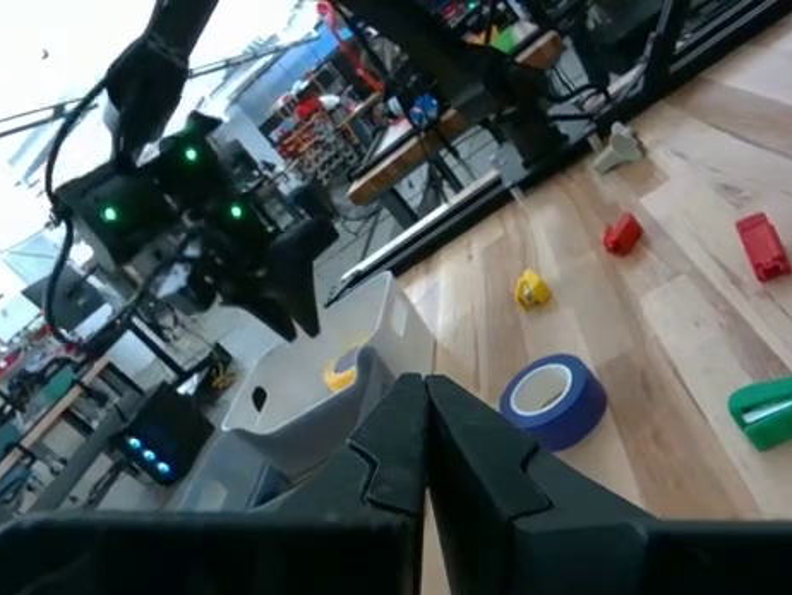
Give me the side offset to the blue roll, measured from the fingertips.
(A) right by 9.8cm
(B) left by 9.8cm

A

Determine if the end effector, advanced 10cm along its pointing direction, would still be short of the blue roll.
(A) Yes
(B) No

A

